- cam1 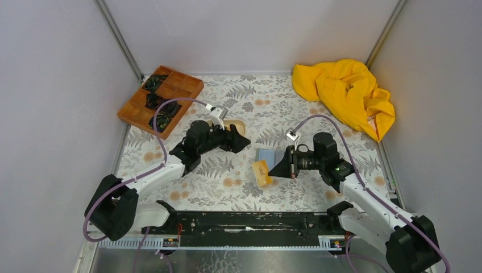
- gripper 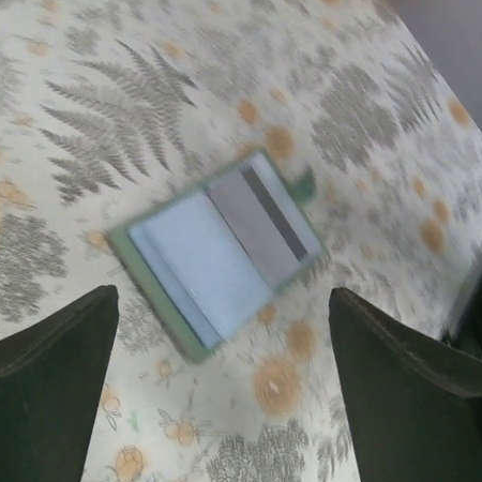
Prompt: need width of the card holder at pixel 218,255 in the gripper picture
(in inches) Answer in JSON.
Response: {"result_in": 4.0}

